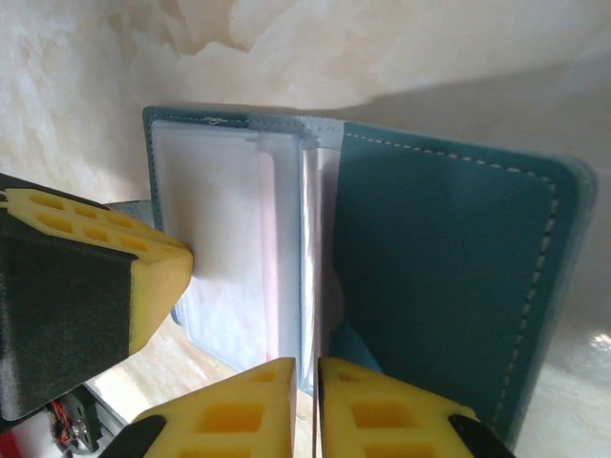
**How far back from the lens is the spot at pixel [589, 82]? Tell me briefly.**
Depth: 2.8 inches.

**Please estimate how far the spot at pixel [552, 386] lies from the spot at pixel [76, 314]. Tell me briefly.**
About 5.1 inches, straight-line.

**Length of the straight line joining the spot at pixel [349, 402] and the spot at pixel [159, 338]? Answer in a sentence.**
It comes to 6.8 inches.

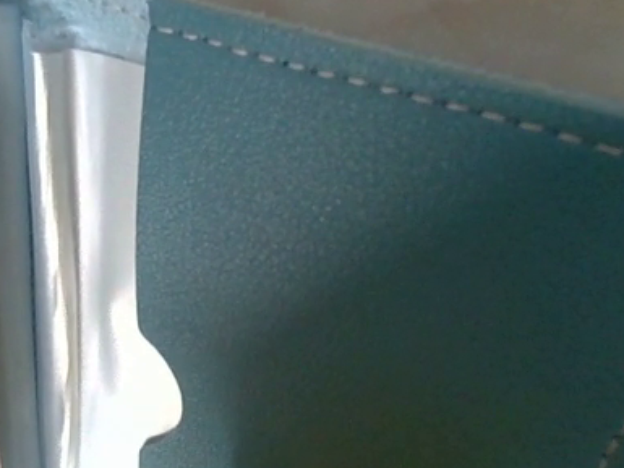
**How far back from the lens is the spot at pixel [153, 193]? Tell me briefly.**
Depth: 2.9 inches.

**Please estimate how far the spot at pixel [305, 379] lies from the spot at pixel [153, 193]. Tell me briefly.**
About 1.1 inches, straight-line.

**Length of the straight line joining the spot at pixel [252, 238] and the spot at pixel [54, 230]? Answer in a sentence.**
It comes to 1.1 inches.

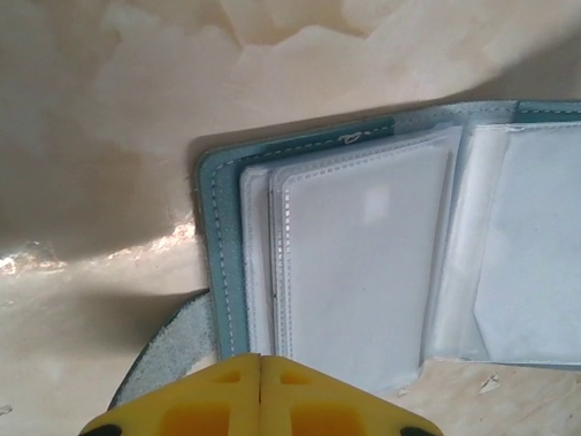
**How far back from the lens is the spot at pixel [383, 343]? Tell me briefly.**
Depth: 6.0 inches.

**Please estimate how far the spot at pixel [260, 313] lies from the spot at pixel [119, 200]. Tell me briefly.**
About 2.0 inches, straight-line.

**Length of the straight line joining the spot at pixel [361, 178] and the spot at pixel [383, 343]? Answer in a sentence.**
It comes to 2.5 inches.

